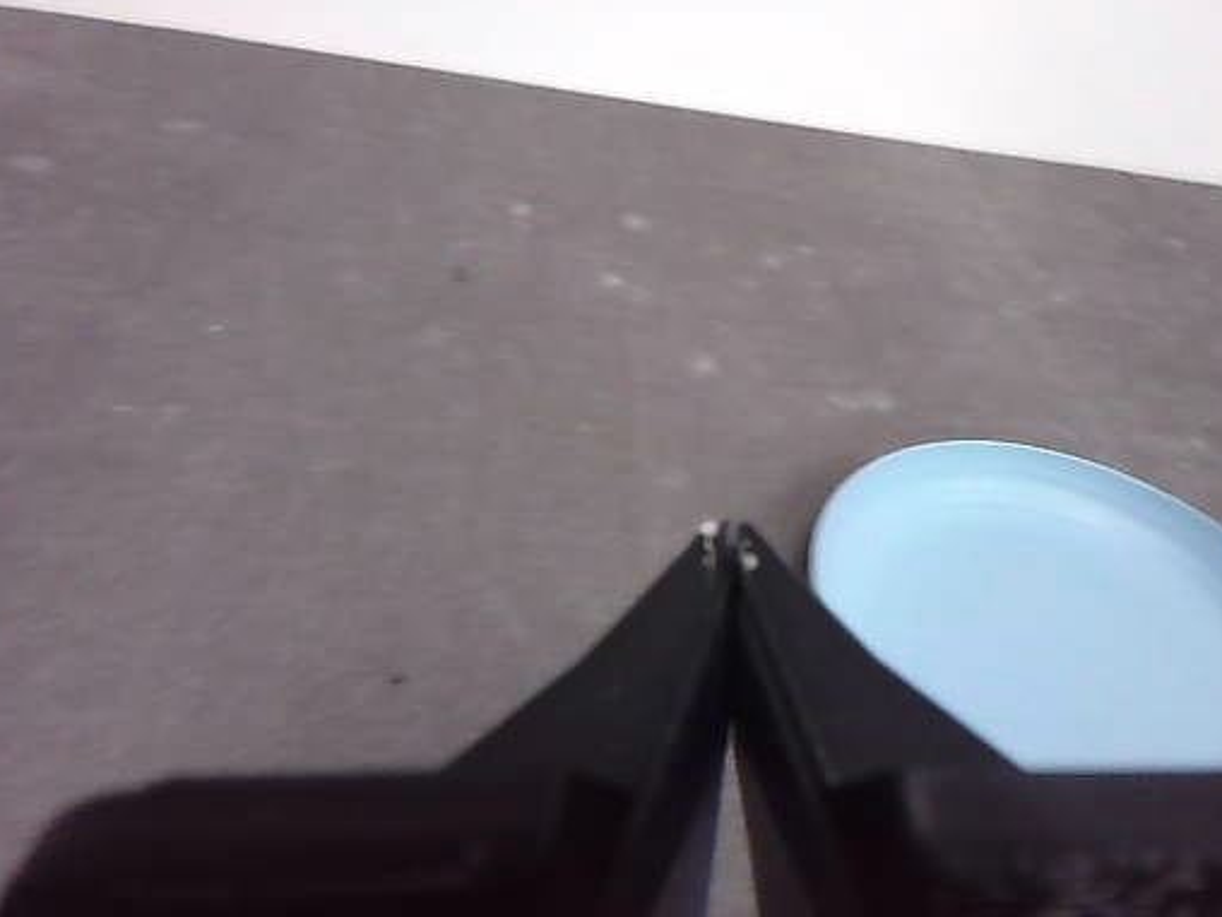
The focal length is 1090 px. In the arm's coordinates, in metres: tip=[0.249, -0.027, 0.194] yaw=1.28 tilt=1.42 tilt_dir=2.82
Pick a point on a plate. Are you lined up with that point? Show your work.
Plate: at (1093, 614)
Going straight down, the gripper lands: below the image
Gap right in the image ≈ 0.178 m
Gap up in the image ≈ 0.209 m
Image right, in the arm's axes = (cos(yaw), sin(yaw)) = (cos(1.28), sin(1.28)) = (0.287, 0.958)
Image up, in the arm's axes = (-sin(yaw), cos(yaw)) = (-0.958, 0.287)
Move = gap right × image right + gap up × image up = 0.178 × (0.287, 0.958) + 0.209 × (-0.958, 0.287) = (-0.149, 0.231) m
Target = tip + move = (0.249, -0.027) + (-0.149, 0.231) = (0.100, 0.204) m
Distance to move = √((-0.149)² + 0.231²) = 0.275 m
Lined up (within 0.02 m)? 0.275 ≥ 0.02, so no
